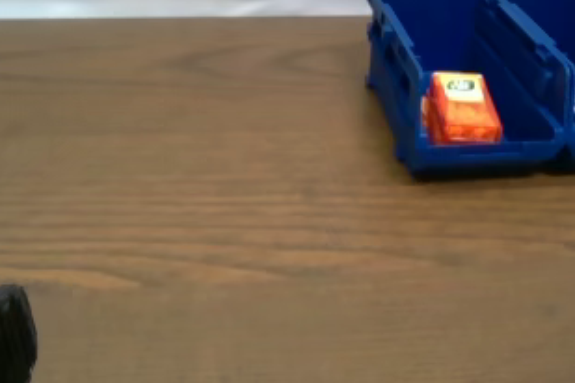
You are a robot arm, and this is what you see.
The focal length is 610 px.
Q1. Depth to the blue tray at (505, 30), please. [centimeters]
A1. 43.9

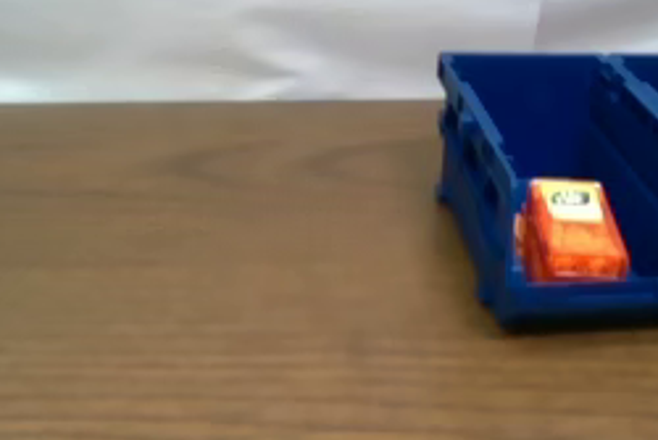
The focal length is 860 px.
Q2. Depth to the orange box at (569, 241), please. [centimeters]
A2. 38.9

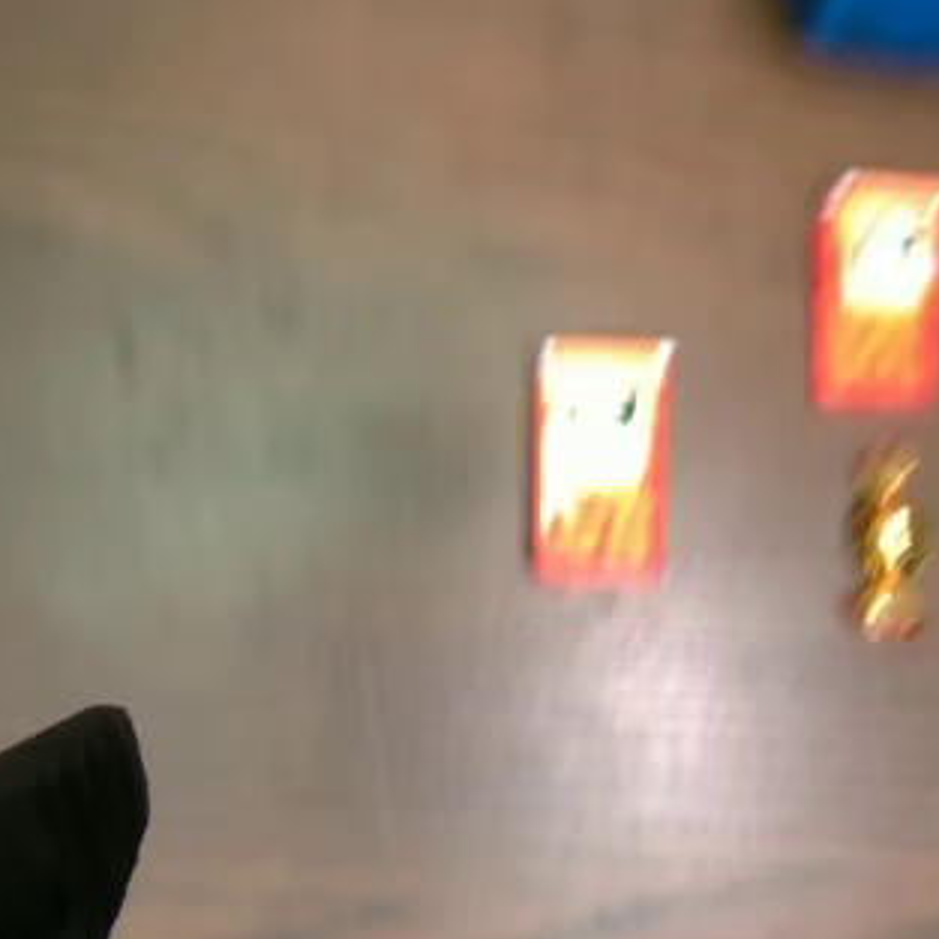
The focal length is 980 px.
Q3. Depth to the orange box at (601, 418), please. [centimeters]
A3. 29.1

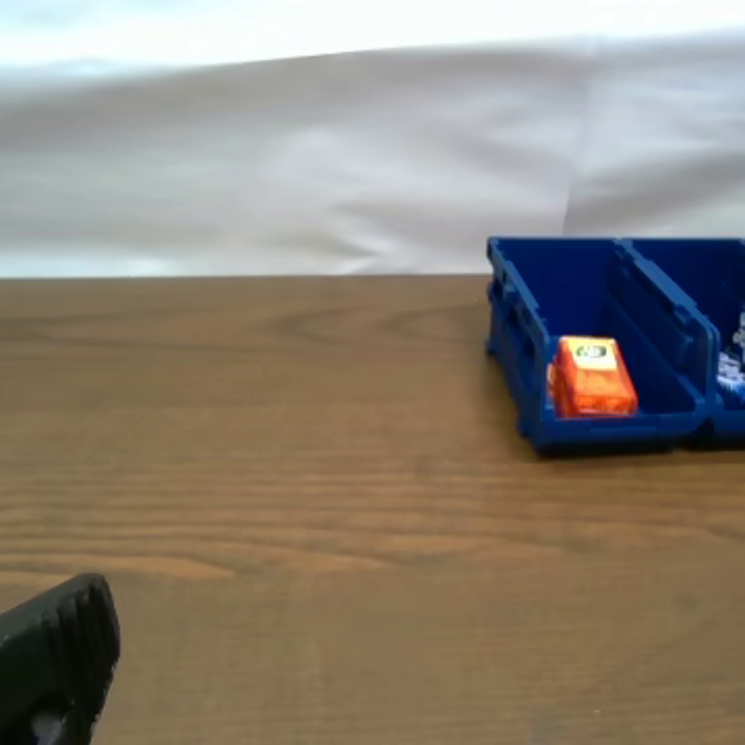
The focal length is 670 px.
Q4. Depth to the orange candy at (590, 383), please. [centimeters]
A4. 39.0

